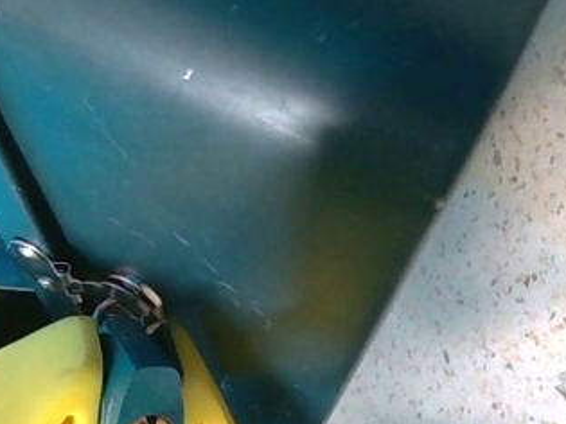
The depth of pixel (x=455, y=406) is 279 mm.
Pixel (x=306, y=379) sits 117 mm from the camera.
Pixel (x=295, y=263) has a depth from the camera of 88 mm.
Checking pixel (x=437, y=22) against pixel (x=512, y=290), the farther from the camera turns out to be pixel (x=512, y=290).
Comparing how far pixel (x=482, y=220) and pixel (x=76, y=423) are from the camera, the farther is pixel (x=482, y=220).
